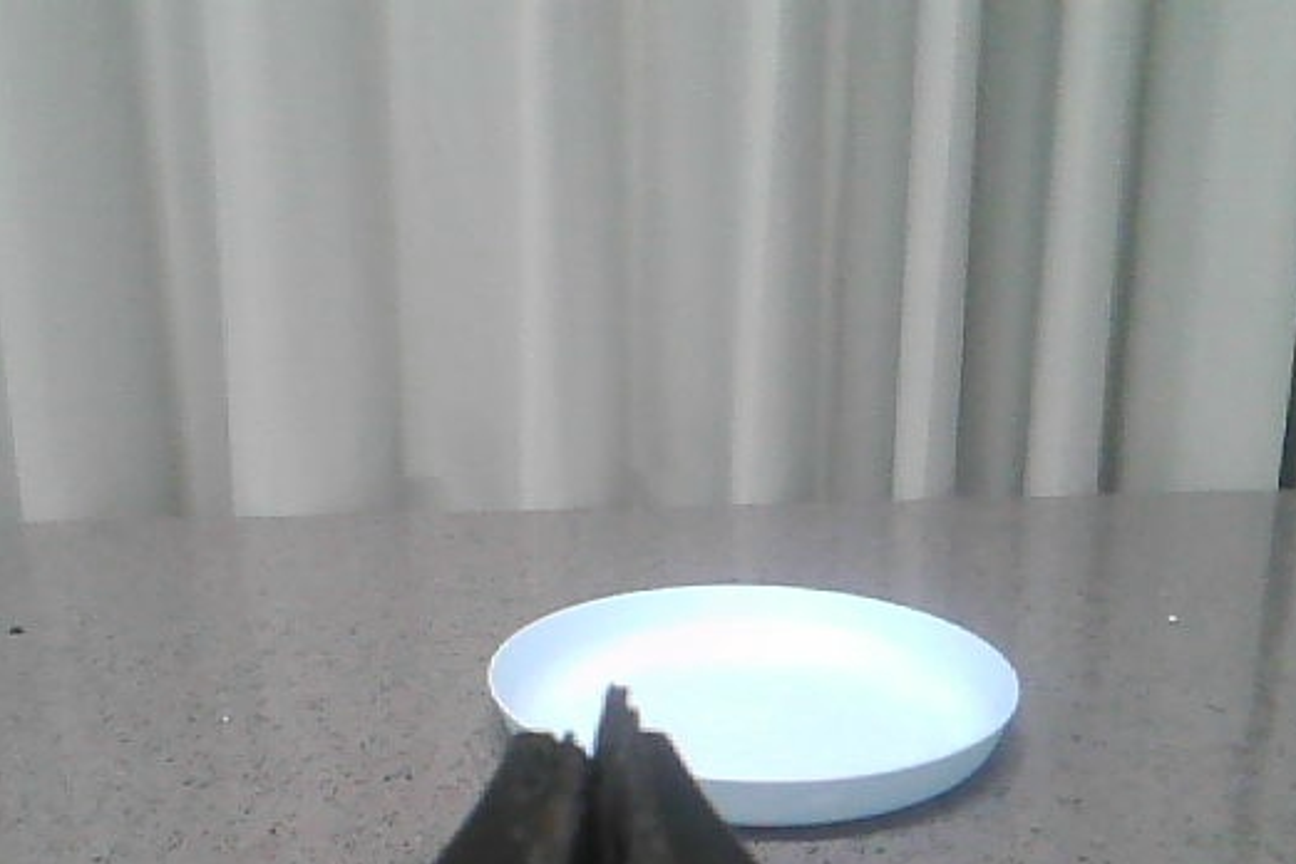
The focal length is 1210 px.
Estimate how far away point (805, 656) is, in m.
0.494
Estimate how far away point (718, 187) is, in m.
0.726
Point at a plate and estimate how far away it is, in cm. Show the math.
Pixel: (810, 706)
Endpoints: (500, 705), (1014, 705)
Apparent size = 1014 - 500 = 514 px
Real size ≈ 17.5 cm
Distance = focal length × real size / apparent size = 1210 × 17.5 / 514 = 41.2 cm
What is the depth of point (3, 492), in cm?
76.2
